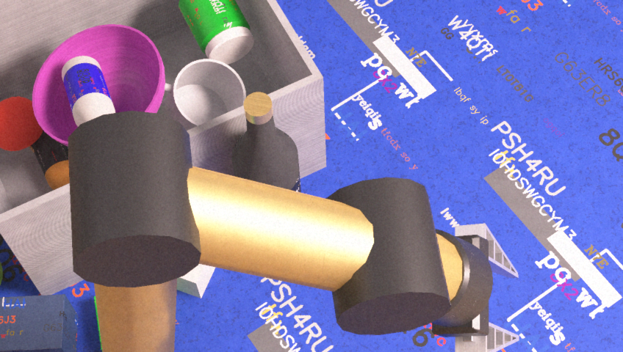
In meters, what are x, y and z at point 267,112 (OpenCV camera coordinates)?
(-0.046, -0.066, 1.168)

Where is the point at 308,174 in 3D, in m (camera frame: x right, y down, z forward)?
(-0.004, -0.002, 1.470)

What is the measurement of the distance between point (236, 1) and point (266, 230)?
0.807 m

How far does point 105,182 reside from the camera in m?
0.702

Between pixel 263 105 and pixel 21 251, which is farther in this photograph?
pixel 21 251

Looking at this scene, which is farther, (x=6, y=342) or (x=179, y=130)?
(x=6, y=342)

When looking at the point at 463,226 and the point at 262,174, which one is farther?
the point at 262,174

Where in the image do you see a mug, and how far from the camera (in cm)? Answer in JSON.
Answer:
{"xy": [203, 93], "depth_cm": 146.7}

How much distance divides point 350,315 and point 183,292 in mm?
644

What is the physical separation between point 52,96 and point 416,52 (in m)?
0.505

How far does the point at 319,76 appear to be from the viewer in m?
1.282

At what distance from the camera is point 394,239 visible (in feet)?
2.557

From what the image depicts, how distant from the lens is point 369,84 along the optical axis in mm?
1534

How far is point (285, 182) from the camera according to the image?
4.160 feet

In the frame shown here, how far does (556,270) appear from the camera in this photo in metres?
1.400

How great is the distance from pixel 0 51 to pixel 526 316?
0.747 m

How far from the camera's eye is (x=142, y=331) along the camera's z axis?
86.9 centimetres

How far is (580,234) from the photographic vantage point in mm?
1422
